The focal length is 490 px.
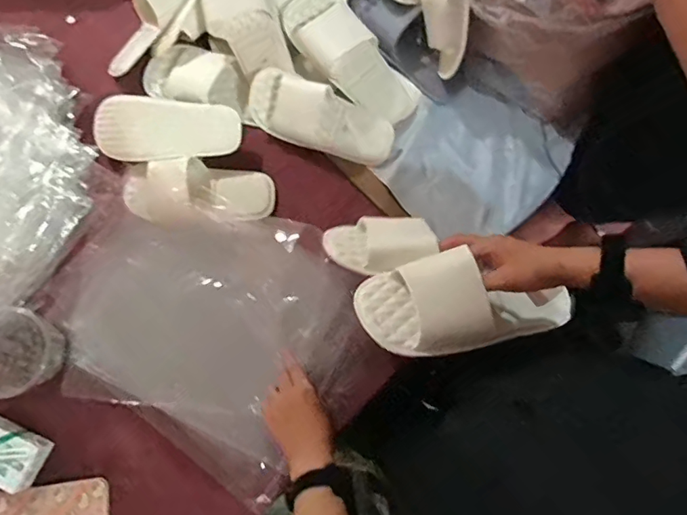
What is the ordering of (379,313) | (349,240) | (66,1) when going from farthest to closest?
(66,1), (349,240), (379,313)

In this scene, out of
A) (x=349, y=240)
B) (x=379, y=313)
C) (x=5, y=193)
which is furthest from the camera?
(x=5, y=193)

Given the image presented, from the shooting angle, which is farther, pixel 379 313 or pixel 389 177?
pixel 389 177

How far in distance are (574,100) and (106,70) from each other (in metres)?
0.727

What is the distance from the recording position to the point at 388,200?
2.535ft

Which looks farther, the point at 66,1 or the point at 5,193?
the point at 66,1

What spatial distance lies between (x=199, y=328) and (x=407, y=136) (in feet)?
1.436

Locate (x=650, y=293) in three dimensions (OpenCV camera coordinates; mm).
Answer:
(286, 33, 461)

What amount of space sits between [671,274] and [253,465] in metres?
0.548

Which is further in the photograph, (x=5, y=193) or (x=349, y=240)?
(x=5, y=193)

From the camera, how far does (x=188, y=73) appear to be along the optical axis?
74.5cm

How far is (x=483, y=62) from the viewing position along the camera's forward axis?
73.2 centimetres

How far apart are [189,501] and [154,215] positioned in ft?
1.345

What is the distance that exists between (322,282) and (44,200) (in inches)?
16.68

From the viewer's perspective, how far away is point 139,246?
744 mm

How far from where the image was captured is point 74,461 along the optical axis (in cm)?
68.5

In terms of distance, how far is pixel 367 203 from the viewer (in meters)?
0.778

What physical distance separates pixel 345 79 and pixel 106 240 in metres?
0.428

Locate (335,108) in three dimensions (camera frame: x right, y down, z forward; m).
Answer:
(-0.012, -0.230, 0.760)

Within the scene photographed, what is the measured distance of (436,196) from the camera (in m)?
0.773

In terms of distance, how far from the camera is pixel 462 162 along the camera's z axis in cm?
77.3

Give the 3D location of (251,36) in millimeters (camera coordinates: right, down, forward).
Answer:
(-140, -338, 756)

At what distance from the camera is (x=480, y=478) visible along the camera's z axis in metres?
0.648
